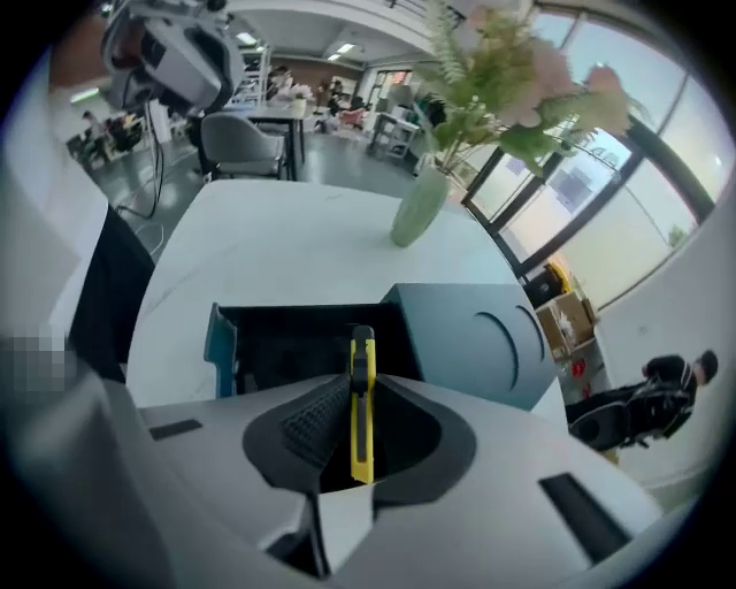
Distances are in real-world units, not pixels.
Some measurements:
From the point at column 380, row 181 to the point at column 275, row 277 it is 248 centimeters.
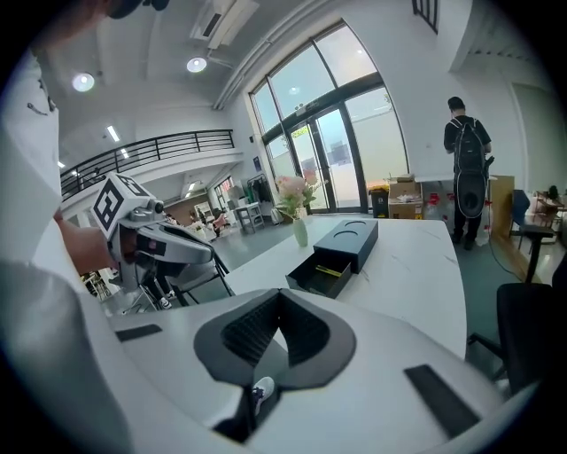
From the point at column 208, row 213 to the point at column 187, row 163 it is 288 centimeters.
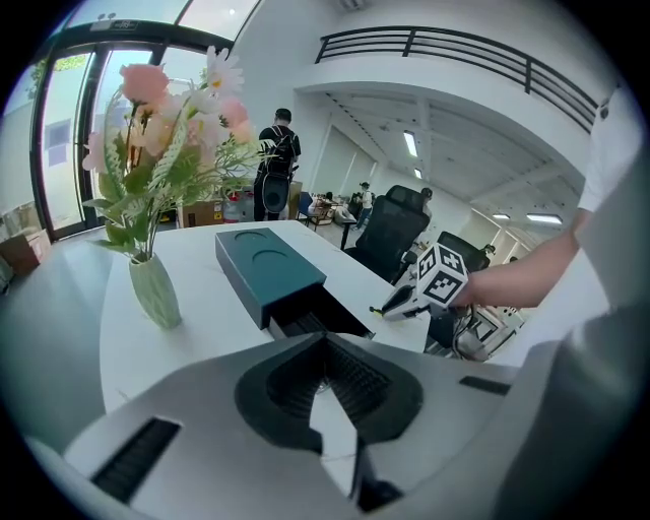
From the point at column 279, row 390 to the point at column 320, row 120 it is 388 centimeters.
